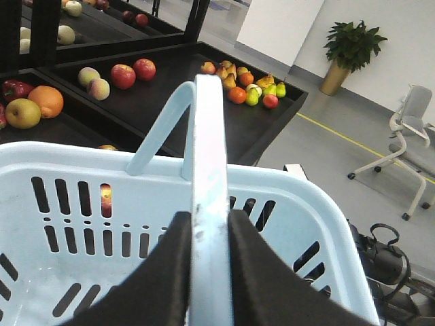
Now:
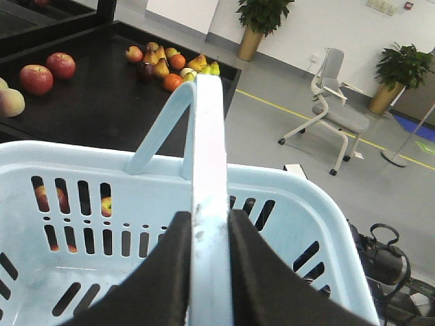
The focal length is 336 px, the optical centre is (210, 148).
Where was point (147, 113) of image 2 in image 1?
hidden
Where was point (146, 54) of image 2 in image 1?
[218, 69]
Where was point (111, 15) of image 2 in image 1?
[195, 37]
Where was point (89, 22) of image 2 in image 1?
[176, 40]
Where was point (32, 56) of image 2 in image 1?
[125, 59]
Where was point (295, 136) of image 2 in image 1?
[368, 174]
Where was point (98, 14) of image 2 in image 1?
[185, 35]
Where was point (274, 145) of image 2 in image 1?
[343, 178]
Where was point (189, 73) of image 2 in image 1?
[253, 88]
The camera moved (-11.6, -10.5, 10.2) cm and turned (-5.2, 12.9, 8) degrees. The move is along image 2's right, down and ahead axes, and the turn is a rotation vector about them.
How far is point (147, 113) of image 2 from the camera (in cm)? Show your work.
In image 1: hidden, so can't triangulate
Depth ≈ 120.2 cm
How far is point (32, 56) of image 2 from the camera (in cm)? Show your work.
In image 1: (125, 59)
Lens distortion: small
Without the rotation = (125, 59) rotated by (5.2, -12.9, -8) degrees = (18, 35)
Disparity in y = 35 − 56 = -21 px
Pixels from centre = 35 − 148 = -113 px
Depth = (focal length × move down − pixels from centre × move ahead) ÷ disparity = (336 × (-10.5) − (-113) × 10.2) ÷ (-21) = (-3528 − (-1152.6)) ÷ (-21) = -2375.4 ÷ (-21) = 113.1 cm
